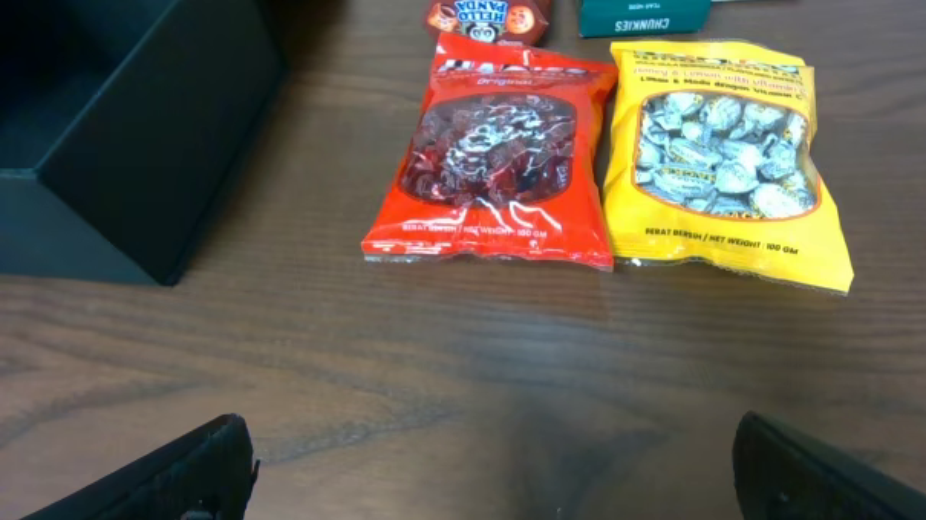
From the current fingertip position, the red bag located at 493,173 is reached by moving 0 cm right, 2 cm up and 15 cm forward.
